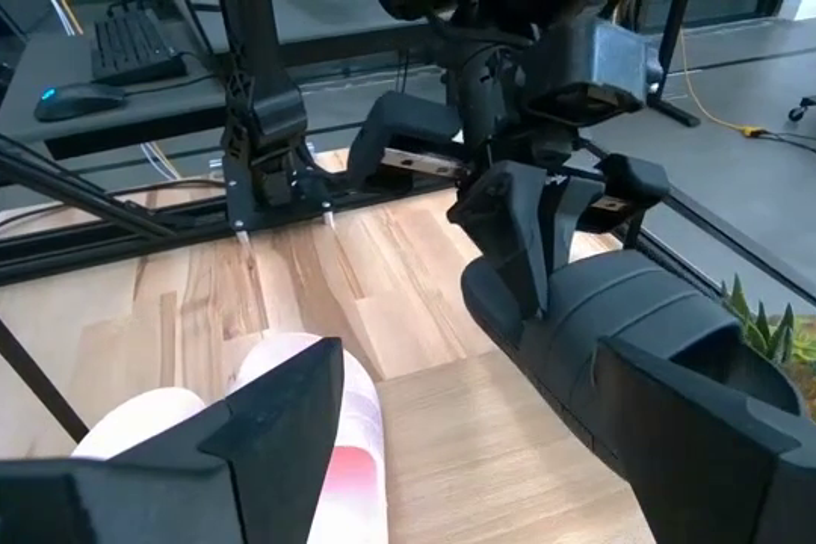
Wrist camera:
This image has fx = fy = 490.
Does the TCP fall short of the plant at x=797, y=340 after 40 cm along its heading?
no
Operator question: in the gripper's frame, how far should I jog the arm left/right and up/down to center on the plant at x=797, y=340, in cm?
24.4 cm right and 10.6 cm down
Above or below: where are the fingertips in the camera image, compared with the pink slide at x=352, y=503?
above
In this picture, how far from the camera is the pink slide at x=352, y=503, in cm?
26.2 cm
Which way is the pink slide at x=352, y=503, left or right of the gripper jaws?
left
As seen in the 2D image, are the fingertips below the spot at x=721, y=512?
no
